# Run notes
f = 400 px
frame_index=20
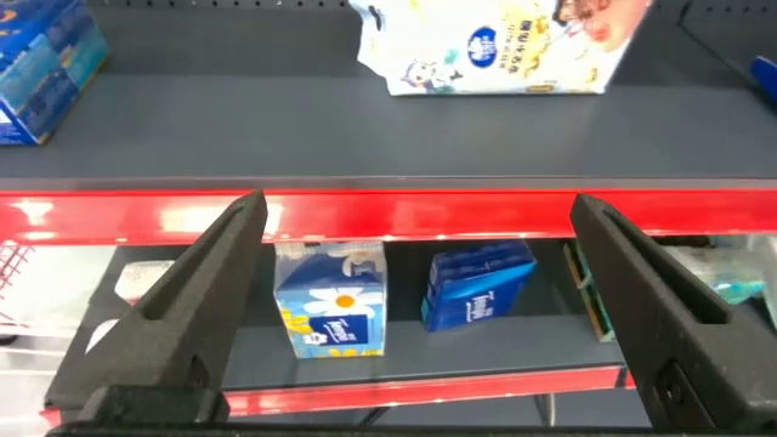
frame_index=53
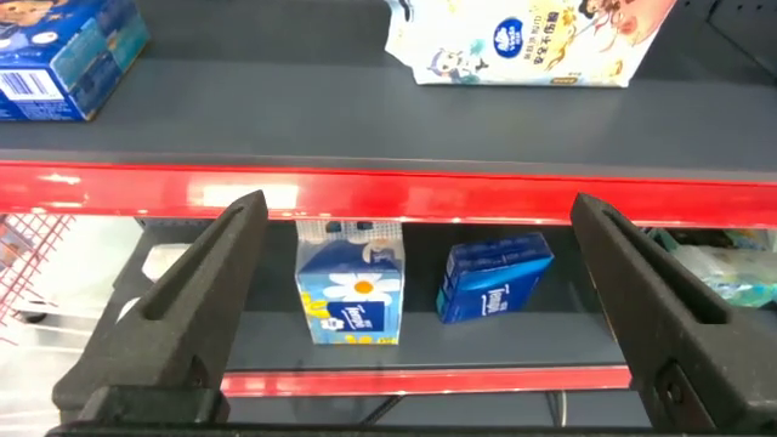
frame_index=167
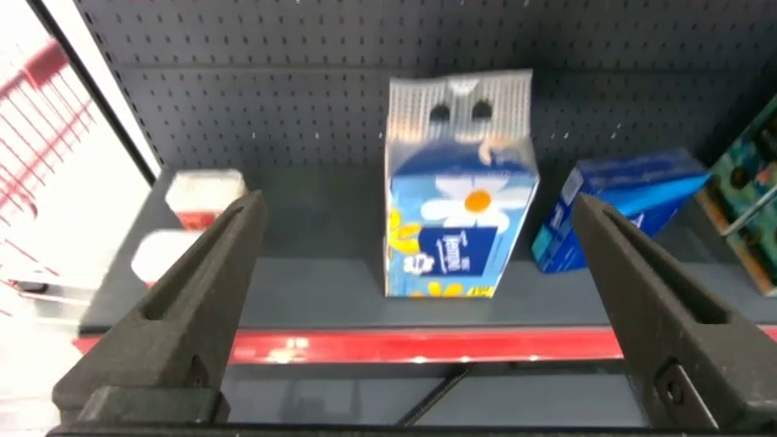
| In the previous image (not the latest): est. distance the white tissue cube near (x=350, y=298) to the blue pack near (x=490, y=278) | 8 inches. |
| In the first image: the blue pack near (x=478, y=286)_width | 6 inches. |
